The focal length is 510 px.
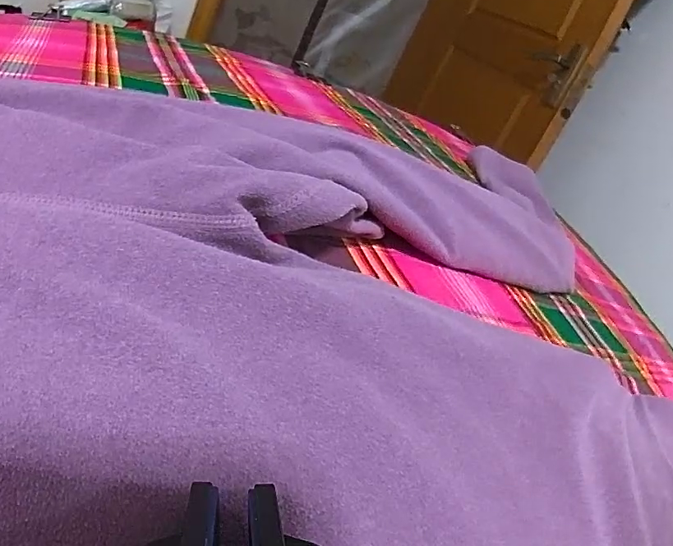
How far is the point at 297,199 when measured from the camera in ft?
0.67

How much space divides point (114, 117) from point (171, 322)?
0.14 meters

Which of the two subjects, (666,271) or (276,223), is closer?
(276,223)

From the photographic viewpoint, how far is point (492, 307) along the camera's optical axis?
300 millimetres

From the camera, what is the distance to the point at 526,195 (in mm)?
560

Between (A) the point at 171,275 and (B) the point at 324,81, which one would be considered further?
(B) the point at 324,81

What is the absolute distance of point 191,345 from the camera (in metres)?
0.14

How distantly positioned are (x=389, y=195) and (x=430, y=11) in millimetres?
1857

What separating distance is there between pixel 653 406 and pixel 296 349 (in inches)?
10.99

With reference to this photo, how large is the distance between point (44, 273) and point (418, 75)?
6.076 feet

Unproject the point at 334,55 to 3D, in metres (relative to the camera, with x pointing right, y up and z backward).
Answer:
(0.026, 0.872, -1.903)

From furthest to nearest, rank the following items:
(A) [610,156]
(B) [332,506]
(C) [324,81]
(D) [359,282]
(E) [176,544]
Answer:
(A) [610,156], (C) [324,81], (D) [359,282], (B) [332,506], (E) [176,544]

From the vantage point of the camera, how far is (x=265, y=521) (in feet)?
0.32

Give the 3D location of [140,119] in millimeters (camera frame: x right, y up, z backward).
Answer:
(-91, 79, -229)

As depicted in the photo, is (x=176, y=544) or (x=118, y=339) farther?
(x=118, y=339)

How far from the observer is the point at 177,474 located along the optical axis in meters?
0.11

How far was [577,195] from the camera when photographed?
1.30 meters

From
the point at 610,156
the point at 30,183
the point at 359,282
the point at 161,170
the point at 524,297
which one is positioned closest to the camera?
the point at 30,183

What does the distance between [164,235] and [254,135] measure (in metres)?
0.09

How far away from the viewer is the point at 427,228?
29.2 cm

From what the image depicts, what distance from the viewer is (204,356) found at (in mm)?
144

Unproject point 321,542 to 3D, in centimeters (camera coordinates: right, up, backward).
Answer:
(-0.2, -6.8, -11.7)

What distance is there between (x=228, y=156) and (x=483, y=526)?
0.573 ft
